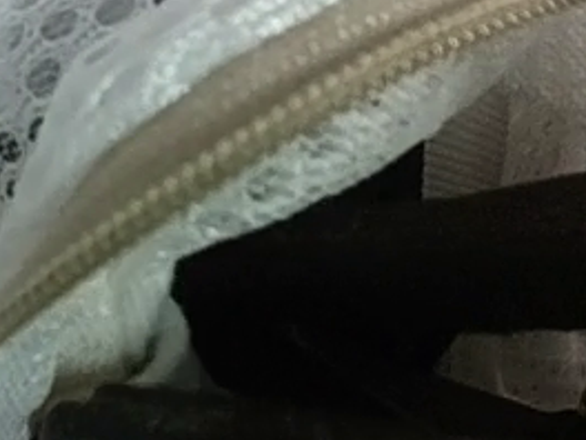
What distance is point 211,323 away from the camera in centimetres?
8.8

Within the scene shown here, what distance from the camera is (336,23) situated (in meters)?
0.069

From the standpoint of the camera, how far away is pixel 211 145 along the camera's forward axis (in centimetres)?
6.6

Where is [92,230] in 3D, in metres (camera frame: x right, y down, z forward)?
(-0.018, 0.001, 0.067)

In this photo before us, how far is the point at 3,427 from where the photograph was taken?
7.4 centimetres

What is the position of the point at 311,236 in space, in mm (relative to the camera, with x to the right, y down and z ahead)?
(2, 2, 80)

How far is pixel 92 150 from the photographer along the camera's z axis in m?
0.067

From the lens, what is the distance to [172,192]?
6.6 cm

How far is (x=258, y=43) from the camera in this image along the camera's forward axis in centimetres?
6.8

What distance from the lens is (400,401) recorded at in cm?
8.5

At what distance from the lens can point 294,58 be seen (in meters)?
0.068
